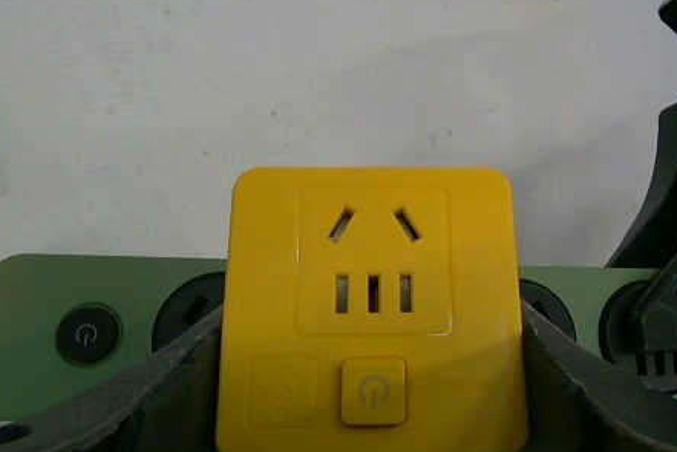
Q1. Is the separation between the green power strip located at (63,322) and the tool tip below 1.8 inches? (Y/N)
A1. N

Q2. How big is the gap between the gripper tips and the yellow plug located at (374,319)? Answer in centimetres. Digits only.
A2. 3.5

